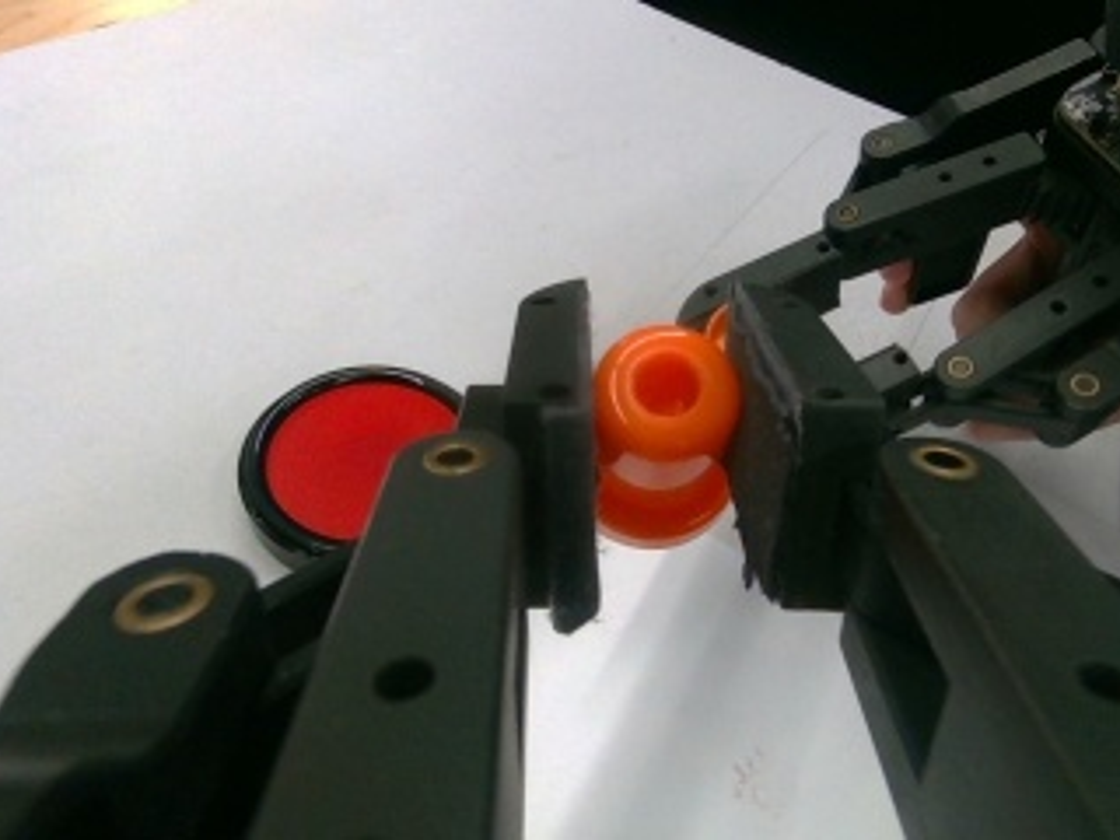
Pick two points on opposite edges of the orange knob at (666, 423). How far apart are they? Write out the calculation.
Actual size ≈ 3.0 cm
Edge pixels: (666, 327), (666, 544)
Size in the image = 544 - 327 = 217 px
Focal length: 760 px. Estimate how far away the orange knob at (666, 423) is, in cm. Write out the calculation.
Depth = focal length · actual size / size in the image = 760 · 3.0 / 217 = 10.5 cm
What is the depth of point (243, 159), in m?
0.304
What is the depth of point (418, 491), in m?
0.071
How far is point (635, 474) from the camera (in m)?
0.105
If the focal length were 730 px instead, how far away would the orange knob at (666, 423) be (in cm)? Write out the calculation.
Depth = focal length · actual size / size in the image = 730 · 3.0 / 217 = 10.1 cm
